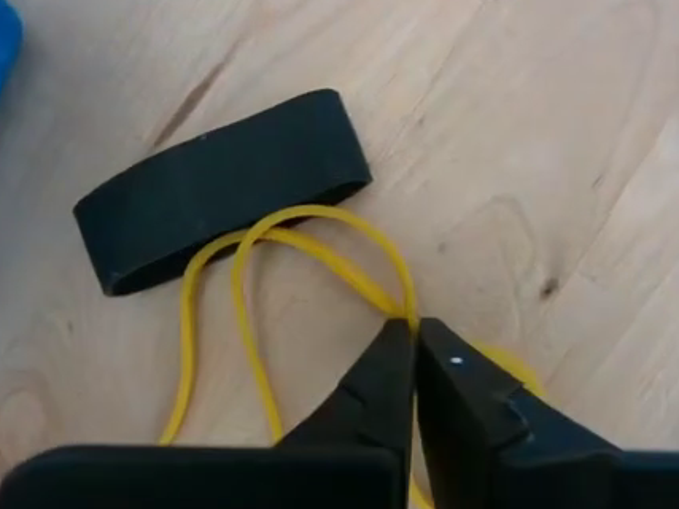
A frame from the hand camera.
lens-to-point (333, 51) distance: 10 cm
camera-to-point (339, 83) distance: 10 cm
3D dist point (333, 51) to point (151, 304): 6 cm
